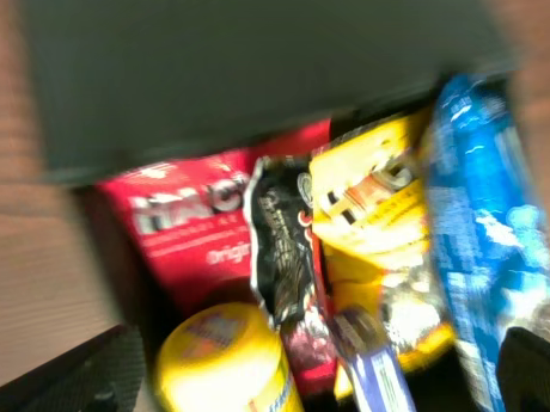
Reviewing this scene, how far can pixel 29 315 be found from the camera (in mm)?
230

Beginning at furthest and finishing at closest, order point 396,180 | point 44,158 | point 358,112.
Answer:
point 396,180, point 358,112, point 44,158

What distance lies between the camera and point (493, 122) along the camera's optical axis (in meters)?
0.151

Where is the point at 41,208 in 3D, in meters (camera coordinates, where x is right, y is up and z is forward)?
(-0.125, -0.001, 0.222)

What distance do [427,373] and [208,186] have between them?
17.2 cm

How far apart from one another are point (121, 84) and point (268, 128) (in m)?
0.057

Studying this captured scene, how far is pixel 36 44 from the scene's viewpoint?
15.6 centimetres

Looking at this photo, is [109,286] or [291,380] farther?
[291,380]

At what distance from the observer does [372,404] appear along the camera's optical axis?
17.2 cm

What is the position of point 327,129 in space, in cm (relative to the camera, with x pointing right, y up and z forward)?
(2.6, 3.7, 18.8)

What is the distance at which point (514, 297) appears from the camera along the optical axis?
0.526ft

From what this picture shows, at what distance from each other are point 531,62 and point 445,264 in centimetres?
16.8

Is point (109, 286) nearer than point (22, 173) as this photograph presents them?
Yes

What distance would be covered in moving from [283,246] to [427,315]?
0.309ft

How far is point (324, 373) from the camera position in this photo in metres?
0.209

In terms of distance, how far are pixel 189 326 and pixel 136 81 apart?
11.0 centimetres

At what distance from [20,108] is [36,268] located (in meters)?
0.086

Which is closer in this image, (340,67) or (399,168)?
(340,67)

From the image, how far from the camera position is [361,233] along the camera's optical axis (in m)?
0.193

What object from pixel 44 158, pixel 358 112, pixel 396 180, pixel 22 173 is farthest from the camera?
pixel 22 173

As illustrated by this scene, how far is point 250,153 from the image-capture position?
0.614 feet

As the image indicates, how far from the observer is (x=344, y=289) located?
0.217 metres

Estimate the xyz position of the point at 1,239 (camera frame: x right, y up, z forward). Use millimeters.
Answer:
(-145, -18, 222)
